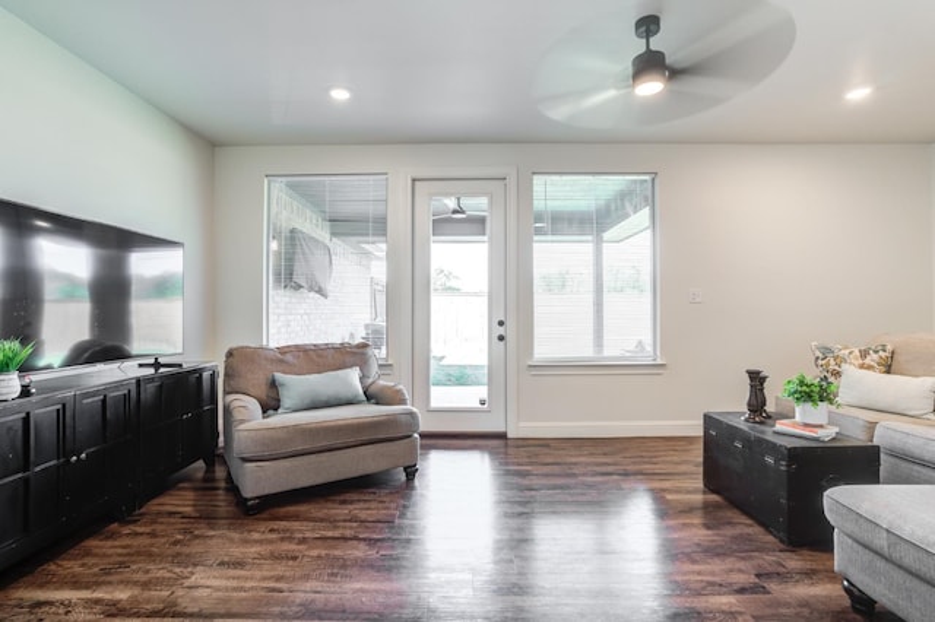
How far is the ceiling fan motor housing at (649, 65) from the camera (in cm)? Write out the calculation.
Endpoints: (631, 66), (668, 66)
True size ≈ 18.0 cm
Size in pixels = 668 - 631 = 37 px
Focal length ≈ 430 px
Distance = focal length × true size / size in pixels = 430 × 18.0 / 37 = 209.2 cm
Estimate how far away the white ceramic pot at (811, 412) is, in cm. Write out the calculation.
Endpoints: (794, 414), (828, 414)
True size ≈ 16.3 cm
Size in pixels = 828 - 794 = 34 px
Distance = focal length × true size / size in pixels = 430 × 16.3 / 34 = 206.1 cm
